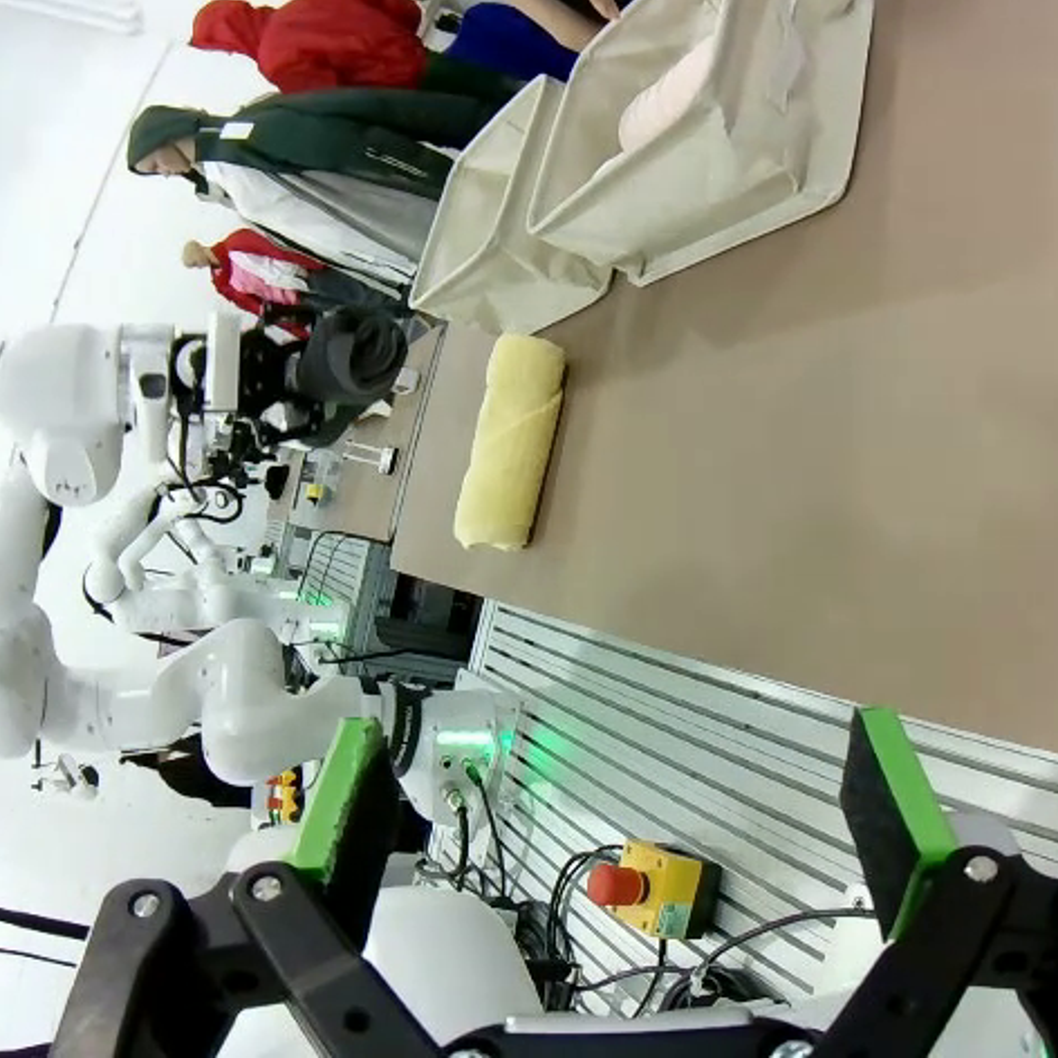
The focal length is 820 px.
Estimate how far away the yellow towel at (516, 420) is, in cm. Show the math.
Real size ~ 21.3 cm
Endpoints: (489, 544), (535, 336)
Size in the image = sqrt((535 - 489)**2 + (544 - 336)**2) = 213 px
Depth = focal length * real size / size in the image = 820 * 21.3 / 213 = 82.0 cm
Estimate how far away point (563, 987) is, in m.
0.75
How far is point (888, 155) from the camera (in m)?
0.48
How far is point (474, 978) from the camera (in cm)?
29.7
